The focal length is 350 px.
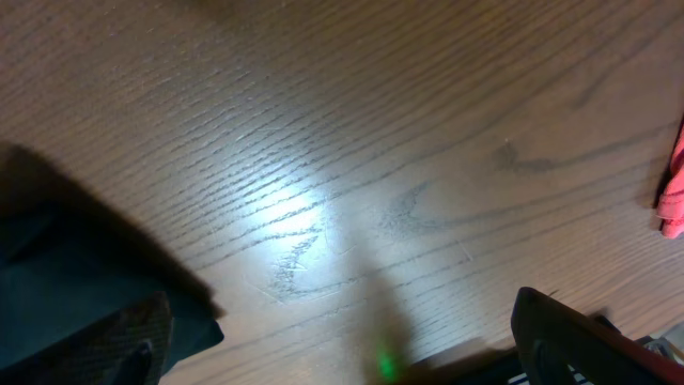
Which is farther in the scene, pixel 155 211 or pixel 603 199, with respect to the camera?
pixel 603 199

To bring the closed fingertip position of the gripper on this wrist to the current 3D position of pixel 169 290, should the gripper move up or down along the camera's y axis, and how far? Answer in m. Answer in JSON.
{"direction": "down", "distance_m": 0.029}

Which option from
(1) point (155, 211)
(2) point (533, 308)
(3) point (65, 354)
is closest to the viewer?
(3) point (65, 354)

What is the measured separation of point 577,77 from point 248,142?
0.628 ft

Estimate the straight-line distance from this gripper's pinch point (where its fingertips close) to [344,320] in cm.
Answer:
18.0

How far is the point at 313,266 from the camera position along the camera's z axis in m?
0.236

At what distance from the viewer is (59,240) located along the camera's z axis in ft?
0.639

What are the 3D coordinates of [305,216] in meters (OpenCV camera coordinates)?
(-0.021, 0.016, 0.217)

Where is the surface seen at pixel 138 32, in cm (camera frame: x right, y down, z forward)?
(-9.3, -7.4, 16.0)

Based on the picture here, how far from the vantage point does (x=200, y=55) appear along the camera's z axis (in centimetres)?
16.7

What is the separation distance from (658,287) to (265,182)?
34.4cm

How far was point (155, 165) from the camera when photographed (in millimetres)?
189

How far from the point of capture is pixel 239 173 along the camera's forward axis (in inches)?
7.80

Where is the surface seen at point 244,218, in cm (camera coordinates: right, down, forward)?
(-5.8, 1.7, 21.2)

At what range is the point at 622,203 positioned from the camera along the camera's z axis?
247 mm

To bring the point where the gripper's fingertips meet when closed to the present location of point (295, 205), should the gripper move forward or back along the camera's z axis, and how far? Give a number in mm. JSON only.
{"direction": "forward", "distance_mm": 117}

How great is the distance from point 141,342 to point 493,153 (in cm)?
20.3

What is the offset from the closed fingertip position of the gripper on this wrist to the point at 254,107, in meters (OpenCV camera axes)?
(-0.044, -0.079, 0.087)

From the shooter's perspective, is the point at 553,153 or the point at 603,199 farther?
the point at 603,199

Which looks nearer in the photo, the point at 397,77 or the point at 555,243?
the point at 397,77

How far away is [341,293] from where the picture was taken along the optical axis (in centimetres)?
25.0

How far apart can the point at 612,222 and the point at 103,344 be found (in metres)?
0.312

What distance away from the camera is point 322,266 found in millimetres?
237

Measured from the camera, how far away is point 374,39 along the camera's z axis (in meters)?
0.175

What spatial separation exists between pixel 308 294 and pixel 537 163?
0.177 m

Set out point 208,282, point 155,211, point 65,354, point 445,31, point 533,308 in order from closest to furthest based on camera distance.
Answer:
1. point 65,354
2. point 533,308
3. point 445,31
4. point 155,211
5. point 208,282

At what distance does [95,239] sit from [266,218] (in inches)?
3.86
